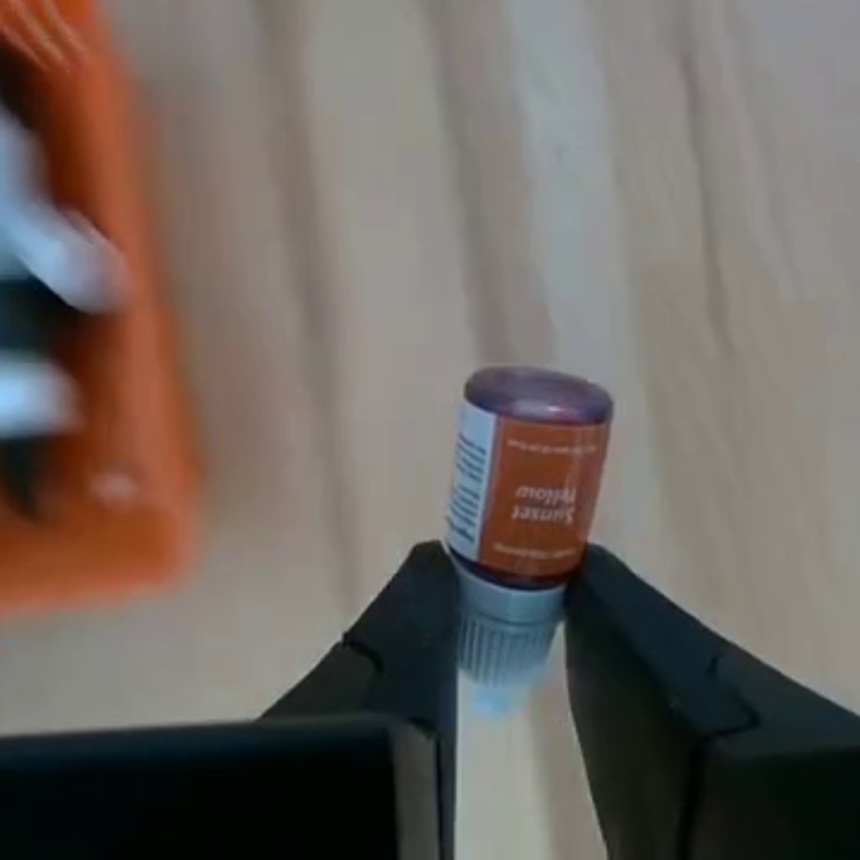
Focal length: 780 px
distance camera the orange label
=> roughly 0.090 meters
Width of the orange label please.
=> roughly 0.017 meters
